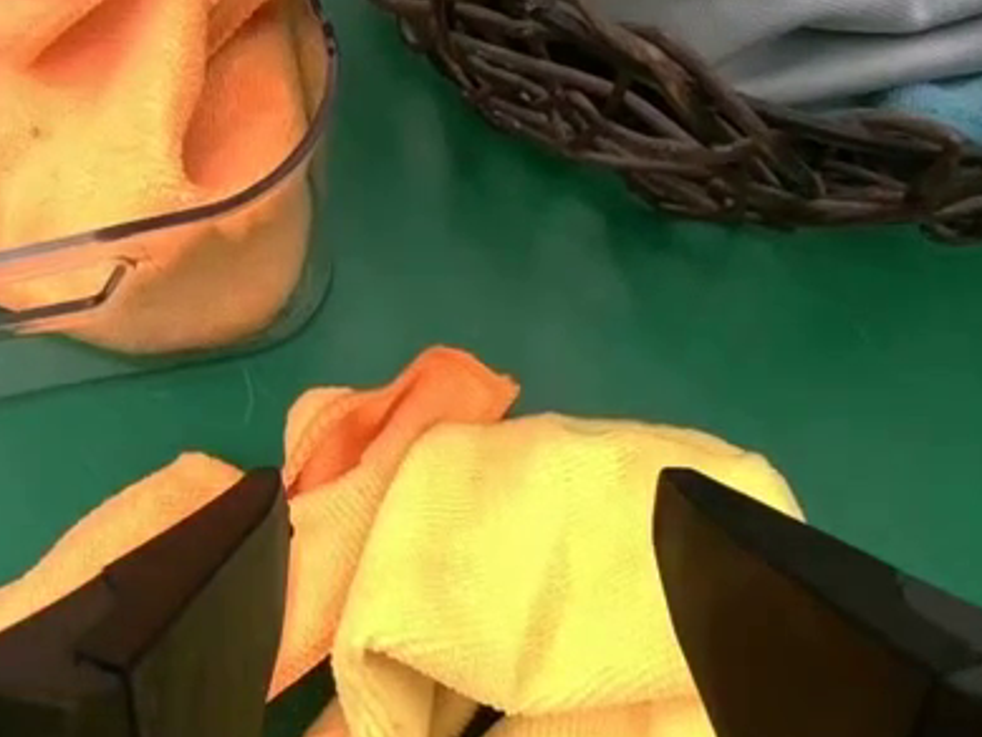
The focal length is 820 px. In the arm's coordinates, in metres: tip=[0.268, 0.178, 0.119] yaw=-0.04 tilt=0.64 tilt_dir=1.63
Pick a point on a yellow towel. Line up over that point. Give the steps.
Yellow towel: at (533, 548)
Going straight down, the gripper lands at: (472, 548)
Gap right in the image: about 0.014 m
Gap up in the image: about 0.001 m
Image right, in the arm's axes = (cos(yaw), sin(yaw)) = (cos(-0.04), sin(-0.04)) = (0.999, -0.040)
Image up, in the arm's axes = (-sin(yaw), cos(yaw)) = (0.040, 0.999)
Move = gap right * image right + gap up * image up = 0.014 * (0.999, -0.040) + 0.001 * (0.040, 0.999) = (0.014, 0.000) m
Goal = tip + move = (0.268, 0.178) + (0.014, 0.000) = (0.282, 0.178) m
Distance to move = sqrt(0.014^2 + 0.000^2) = 0.014 m
Lined up already (within 0.02 m)? 0.014 < 0.02, so yes
